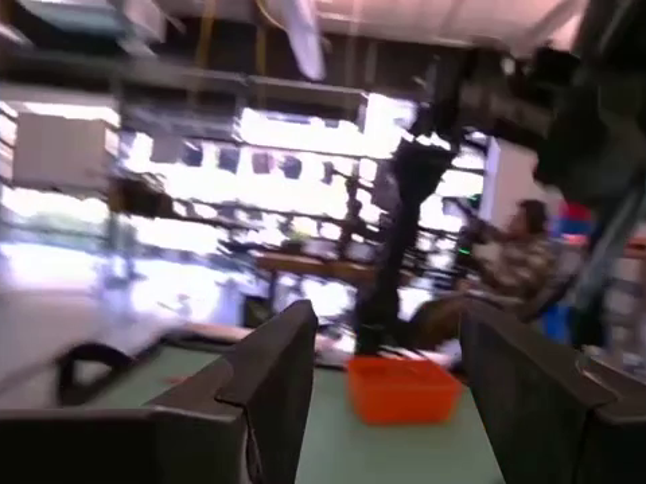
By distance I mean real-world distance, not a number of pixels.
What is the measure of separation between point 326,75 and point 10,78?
7.457ft

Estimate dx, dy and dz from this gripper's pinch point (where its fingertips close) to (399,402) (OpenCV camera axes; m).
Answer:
(0.088, 0.200, 0.479)

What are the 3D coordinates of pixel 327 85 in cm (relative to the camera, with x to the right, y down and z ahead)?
(4.1, -119.7, 333.9)

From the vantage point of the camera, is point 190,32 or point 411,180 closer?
point 411,180

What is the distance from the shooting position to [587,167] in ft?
0.738

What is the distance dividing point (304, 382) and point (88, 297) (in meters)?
3.358

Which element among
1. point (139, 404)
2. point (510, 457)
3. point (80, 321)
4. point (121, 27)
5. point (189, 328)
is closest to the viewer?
point (510, 457)

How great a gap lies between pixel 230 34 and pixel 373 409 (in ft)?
11.127

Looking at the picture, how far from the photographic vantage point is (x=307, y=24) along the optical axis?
264.6cm

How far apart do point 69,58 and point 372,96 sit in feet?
7.364

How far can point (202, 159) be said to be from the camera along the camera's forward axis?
11.049 ft

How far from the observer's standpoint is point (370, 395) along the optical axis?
1.914 ft

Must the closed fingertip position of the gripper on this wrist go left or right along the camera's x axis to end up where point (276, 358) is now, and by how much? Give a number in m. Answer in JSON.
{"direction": "left", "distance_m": 0.024}

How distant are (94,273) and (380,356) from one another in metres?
3.017

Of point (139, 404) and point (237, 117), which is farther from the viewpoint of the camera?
point (237, 117)

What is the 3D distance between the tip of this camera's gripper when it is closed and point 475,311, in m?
0.023

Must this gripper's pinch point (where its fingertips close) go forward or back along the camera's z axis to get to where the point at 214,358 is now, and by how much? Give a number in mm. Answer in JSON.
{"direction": "forward", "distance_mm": 640}

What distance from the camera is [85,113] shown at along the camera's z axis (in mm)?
3329

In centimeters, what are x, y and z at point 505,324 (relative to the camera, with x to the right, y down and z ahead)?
(3.7, 1.7, 8.6)

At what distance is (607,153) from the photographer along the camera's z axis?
222 mm

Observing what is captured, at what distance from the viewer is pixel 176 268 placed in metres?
3.303

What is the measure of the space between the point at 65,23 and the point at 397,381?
3726 millimetres

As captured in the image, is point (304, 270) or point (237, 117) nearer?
point (304, 270)

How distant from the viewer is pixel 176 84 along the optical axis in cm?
336.2

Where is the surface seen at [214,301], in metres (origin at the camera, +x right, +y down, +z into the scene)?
(-0.727, 0.406, 2.984)

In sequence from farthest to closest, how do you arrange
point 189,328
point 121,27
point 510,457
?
point 121,27, point 189,328, point 510,457

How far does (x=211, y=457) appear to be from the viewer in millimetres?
48
